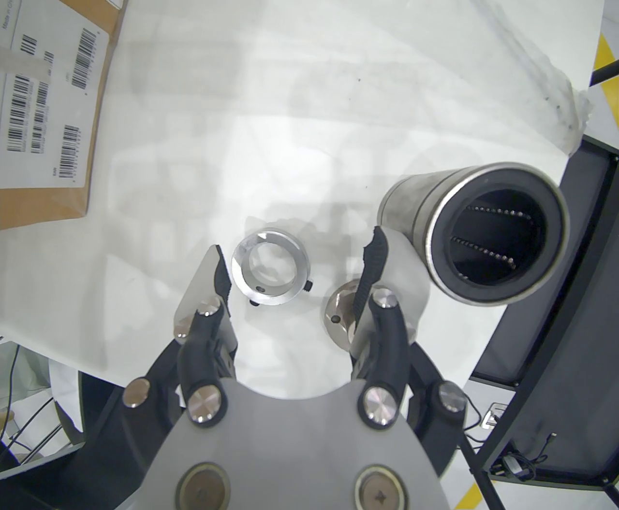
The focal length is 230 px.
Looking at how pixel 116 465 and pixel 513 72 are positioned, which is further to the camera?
pixel 116 465

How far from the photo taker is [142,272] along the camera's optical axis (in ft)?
0.57

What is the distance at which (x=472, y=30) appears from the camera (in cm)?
11.5

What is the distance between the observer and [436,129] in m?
0.13

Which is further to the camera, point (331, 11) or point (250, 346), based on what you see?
point (250, 346)

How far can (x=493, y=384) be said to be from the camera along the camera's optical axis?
751 mm

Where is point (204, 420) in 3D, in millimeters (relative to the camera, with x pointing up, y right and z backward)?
(-42, -23, -54)

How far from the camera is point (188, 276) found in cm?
17.1

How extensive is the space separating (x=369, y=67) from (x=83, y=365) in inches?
13.23

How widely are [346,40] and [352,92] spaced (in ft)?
0.10

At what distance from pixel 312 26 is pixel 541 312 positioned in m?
1.02

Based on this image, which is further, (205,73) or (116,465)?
(116,465)

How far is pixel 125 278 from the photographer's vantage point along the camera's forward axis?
17.8cm

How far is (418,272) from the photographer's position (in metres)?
0.08

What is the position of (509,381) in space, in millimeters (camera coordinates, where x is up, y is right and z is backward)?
(-487, 756, -747)

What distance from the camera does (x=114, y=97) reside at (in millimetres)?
147

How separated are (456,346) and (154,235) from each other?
0.768ft
